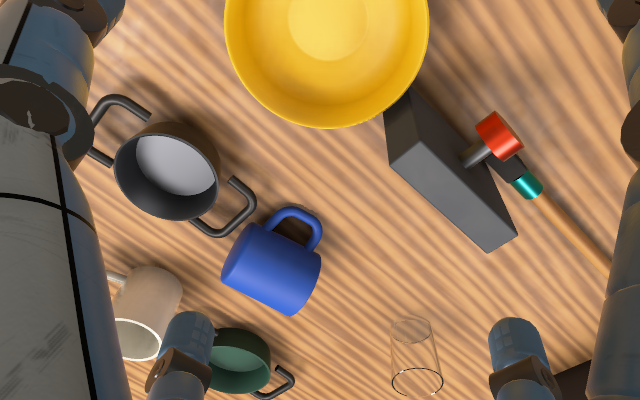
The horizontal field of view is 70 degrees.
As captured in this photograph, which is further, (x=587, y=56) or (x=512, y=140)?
(x=587, y=56)

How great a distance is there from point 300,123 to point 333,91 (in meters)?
0.04

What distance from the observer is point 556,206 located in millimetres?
452

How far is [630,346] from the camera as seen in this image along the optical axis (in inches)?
1.82

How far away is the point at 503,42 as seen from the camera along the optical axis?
1.237 ft

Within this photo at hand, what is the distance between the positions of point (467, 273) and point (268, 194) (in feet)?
0.82

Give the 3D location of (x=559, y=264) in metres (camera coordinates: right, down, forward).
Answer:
(0.272, 0.073, 0.516)

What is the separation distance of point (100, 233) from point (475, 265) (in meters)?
0.44

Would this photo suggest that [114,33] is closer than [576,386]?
Yes

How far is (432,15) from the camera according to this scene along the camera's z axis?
14.49 inches

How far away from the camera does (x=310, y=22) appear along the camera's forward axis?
370 millimetres

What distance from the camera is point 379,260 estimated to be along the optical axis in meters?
0.53

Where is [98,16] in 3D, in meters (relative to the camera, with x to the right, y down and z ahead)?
(-0.043, -0.036, 0.088)

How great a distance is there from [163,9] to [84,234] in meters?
0.37

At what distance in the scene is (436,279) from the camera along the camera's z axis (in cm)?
54.1

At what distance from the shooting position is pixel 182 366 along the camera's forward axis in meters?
0.15

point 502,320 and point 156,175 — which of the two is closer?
point 502,320

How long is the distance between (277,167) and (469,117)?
191 millimetres

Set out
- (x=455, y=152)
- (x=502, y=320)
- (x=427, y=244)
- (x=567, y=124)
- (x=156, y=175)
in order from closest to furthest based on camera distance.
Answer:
(x=502, y=320), (x=455, y=152), (x=567, y=124), (x=156, y=175), (x=427, y=244)

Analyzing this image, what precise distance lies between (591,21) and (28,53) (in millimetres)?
412

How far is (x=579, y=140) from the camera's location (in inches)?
16.73

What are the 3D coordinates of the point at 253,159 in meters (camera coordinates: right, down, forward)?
(-0.067, -0.041, 0.458)

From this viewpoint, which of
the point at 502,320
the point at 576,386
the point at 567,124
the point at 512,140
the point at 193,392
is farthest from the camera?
the point at 576,386
